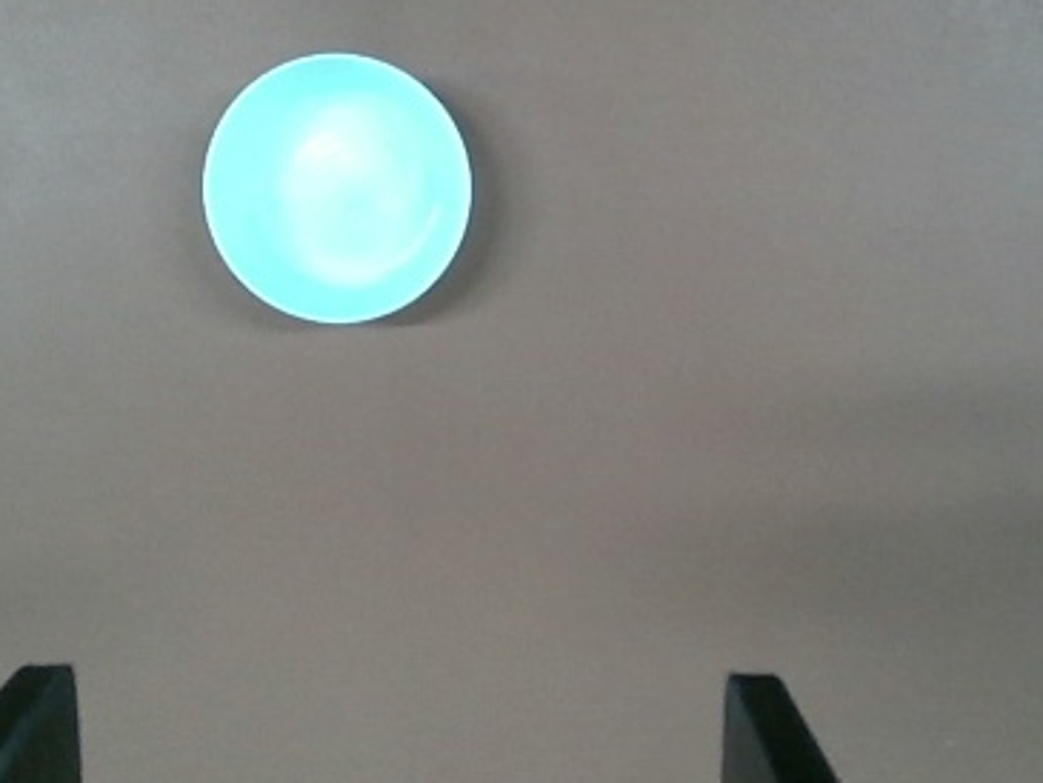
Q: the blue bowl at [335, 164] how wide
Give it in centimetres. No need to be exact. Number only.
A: 13
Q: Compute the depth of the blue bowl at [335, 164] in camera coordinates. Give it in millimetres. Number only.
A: 535
